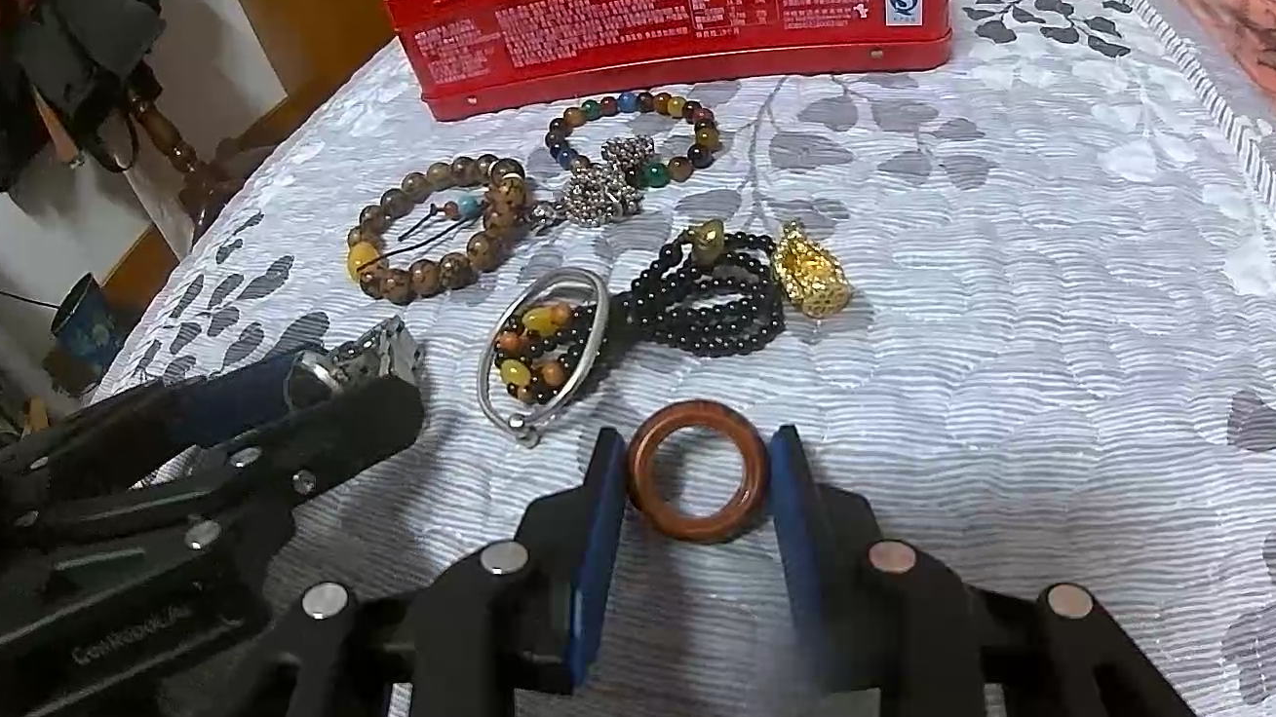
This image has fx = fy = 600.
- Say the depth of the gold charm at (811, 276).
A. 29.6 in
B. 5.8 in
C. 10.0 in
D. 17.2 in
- B. 5.8 in
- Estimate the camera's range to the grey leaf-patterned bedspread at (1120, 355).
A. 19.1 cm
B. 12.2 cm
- B. 12.2 cm
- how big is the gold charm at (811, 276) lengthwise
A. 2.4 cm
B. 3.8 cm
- A. 2.4 cm
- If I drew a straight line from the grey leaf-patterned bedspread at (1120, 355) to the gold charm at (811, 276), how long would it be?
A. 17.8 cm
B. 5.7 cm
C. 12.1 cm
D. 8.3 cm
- D. 8.3 cm
